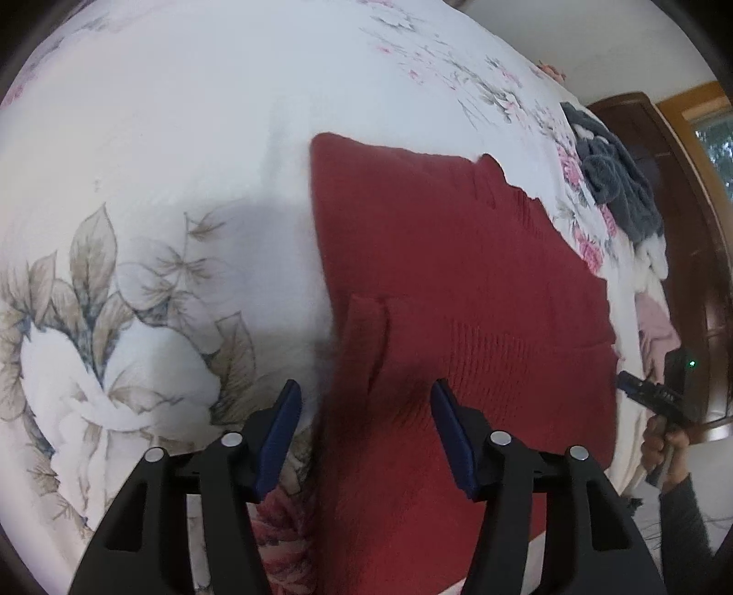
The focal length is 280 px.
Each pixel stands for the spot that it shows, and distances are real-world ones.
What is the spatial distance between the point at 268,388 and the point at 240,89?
218 mm

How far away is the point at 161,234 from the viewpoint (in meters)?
0.109

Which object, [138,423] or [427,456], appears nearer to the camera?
[138,423]

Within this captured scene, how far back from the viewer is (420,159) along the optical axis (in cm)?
20.9

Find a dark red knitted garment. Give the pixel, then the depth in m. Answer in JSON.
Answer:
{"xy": [458, 293], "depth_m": 0.179}

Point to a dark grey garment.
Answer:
(614, 183)

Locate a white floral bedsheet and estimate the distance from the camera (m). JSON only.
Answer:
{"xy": [160, 137], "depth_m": 0.114}

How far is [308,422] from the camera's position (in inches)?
4.94

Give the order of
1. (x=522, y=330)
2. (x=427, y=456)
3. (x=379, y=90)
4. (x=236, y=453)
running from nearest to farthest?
(x=236, y=453)
(x=427, y=456)
(x=522, y=330)
(x=379, y=90)

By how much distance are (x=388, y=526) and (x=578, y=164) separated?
83.6 cm

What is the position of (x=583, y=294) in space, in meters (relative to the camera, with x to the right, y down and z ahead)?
(0.294, -0.024, 0.296)

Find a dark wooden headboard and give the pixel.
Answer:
(679, 192)

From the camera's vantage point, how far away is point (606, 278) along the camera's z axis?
0.391 metres

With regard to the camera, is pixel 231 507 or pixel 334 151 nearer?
pixel 231 507

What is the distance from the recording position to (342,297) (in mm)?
145

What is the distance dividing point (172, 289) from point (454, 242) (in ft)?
0.581

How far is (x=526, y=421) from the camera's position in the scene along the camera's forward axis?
196mm

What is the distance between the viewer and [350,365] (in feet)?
0.447

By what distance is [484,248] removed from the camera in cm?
20.4

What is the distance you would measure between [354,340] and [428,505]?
0.377ft

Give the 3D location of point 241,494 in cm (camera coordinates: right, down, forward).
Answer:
(-3.3, 4.8, 5.7)
